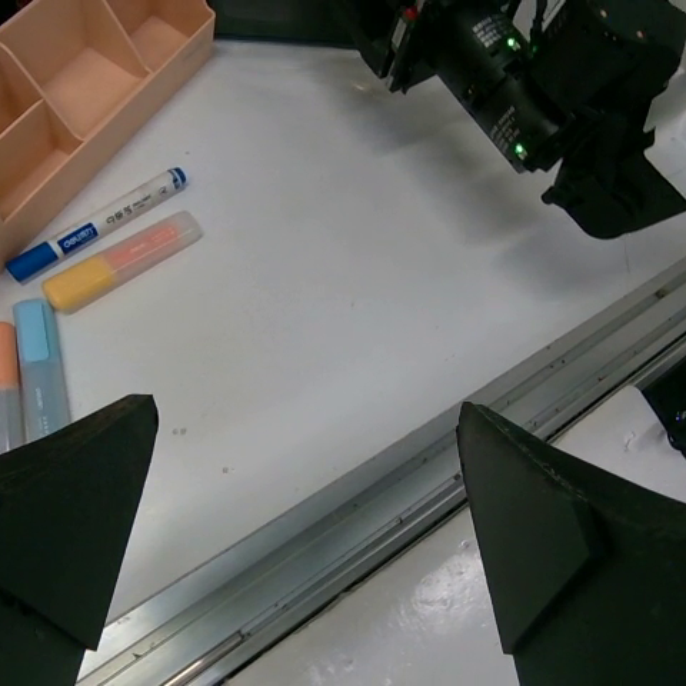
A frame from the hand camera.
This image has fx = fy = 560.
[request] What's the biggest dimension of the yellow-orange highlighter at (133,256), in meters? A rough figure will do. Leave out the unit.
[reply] 0.12
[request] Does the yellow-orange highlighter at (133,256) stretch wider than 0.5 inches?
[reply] Yes.
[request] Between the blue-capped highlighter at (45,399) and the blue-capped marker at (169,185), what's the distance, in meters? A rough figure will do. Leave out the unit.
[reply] 0.18
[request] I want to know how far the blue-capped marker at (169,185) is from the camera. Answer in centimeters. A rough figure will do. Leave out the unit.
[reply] 42
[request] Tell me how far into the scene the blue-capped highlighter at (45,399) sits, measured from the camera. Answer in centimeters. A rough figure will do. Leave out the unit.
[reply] 35
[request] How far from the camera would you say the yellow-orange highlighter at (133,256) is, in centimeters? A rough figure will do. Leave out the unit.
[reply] 40
